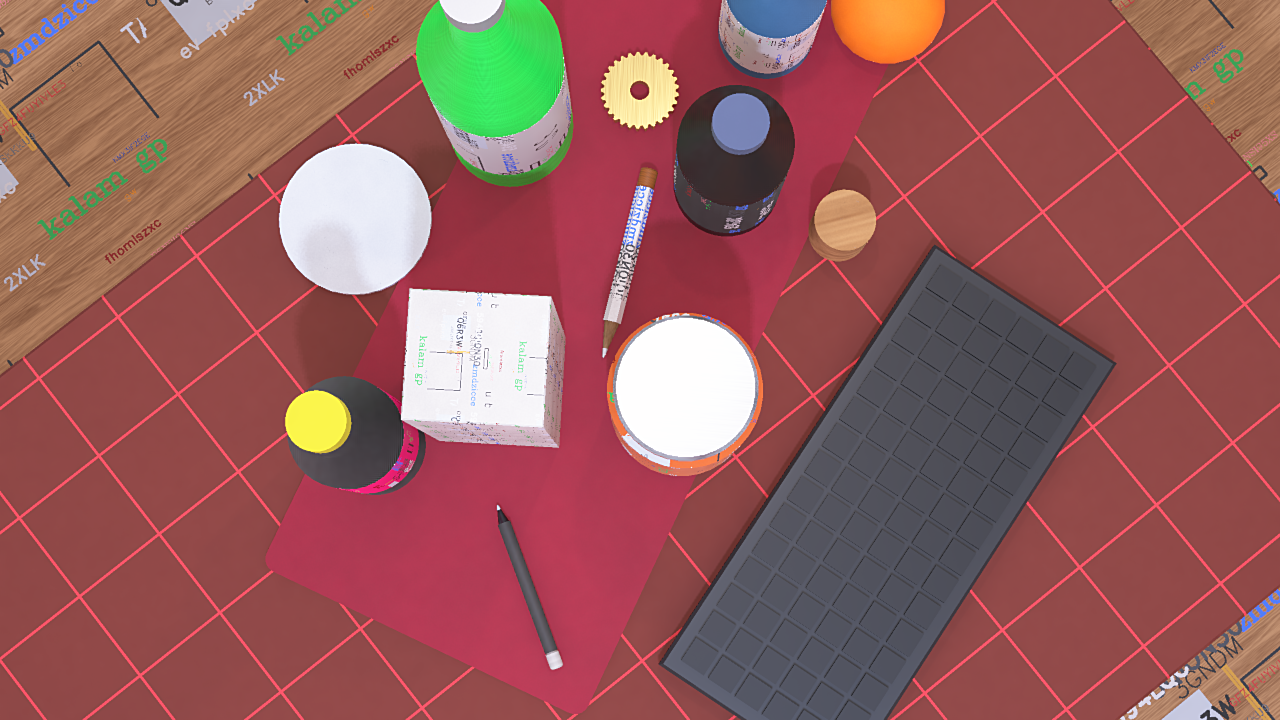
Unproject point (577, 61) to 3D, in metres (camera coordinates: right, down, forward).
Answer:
(-0.038, -0.183, 1.260)

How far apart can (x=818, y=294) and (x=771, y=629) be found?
20.4cm

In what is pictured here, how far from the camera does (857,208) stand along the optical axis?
3.957ft

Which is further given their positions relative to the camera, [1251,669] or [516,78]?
[1251,669]

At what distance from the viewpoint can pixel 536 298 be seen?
3.416ft

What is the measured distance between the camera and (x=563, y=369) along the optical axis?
1237 mm

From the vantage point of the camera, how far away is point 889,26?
3.946 ft

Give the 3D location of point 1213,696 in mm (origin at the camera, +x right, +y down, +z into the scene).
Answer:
(574, 337, 2059)

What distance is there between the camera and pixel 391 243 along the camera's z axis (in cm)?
124.5

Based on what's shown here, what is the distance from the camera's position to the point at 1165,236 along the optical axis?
1252 millimetres

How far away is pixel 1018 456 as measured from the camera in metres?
1.222

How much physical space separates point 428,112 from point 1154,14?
3.632 ft

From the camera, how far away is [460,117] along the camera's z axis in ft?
3.502

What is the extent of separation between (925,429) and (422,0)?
3.499 ft

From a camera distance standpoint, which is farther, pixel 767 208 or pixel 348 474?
pixel 767 208

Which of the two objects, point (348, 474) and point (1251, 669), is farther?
point (1251, 669)

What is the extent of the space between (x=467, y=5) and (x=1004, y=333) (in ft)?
1.421
